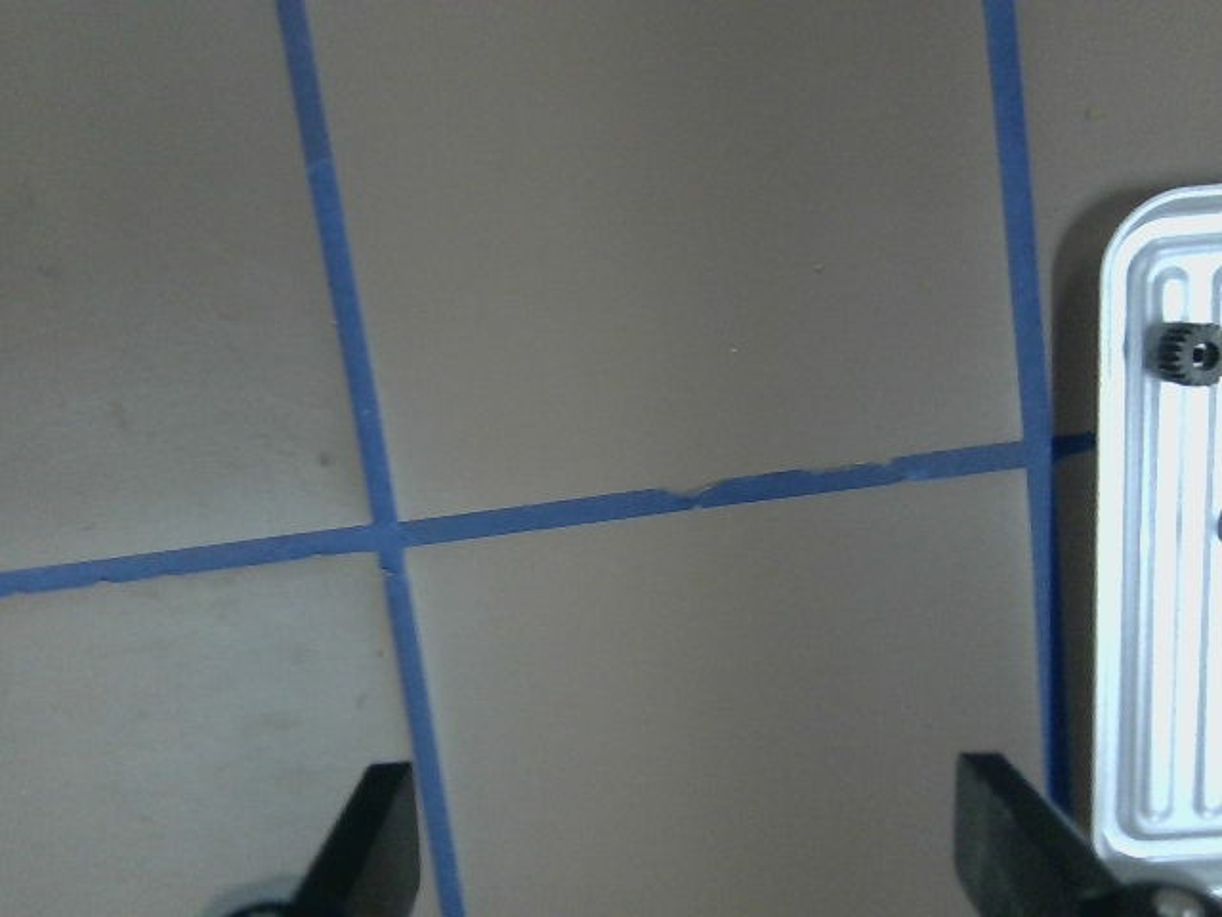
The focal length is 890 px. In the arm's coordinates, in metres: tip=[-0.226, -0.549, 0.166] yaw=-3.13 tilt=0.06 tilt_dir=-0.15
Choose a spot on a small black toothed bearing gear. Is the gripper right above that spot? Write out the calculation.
Small black toothed bearing gear: at (1190, 348)
Going straight down, the gripper lands at: (675, 564)
Offset right in the image ≈ 0.180 m
Offset up in the image ≈ 0.076 m
Image right, in the arm's axes = (cos(yaw), sin(yaw)) = (cos(-3.13), sin(-3.13)) = (-1.000, -0.012)
Image up, in the arm's axes = (-sin(yaw), cos(yaw)) = (0.012, -1.000)
Move = offset right × image right + offset up × image up = 0.180 × (-1.000, -0.012) + 0.076 × (0.012, -1.000) = (-0.179, -0.078) m
Goal = tip + move = (-0.226, -0.549) + (-0.179, -0.078) = (-0.405, -0.627) m
Length of the move = √((-0.179)² + (-0.078)²) = 0.195 m
Lined up (within 0.02 m)? 0.195 ≥ 0.02, so no
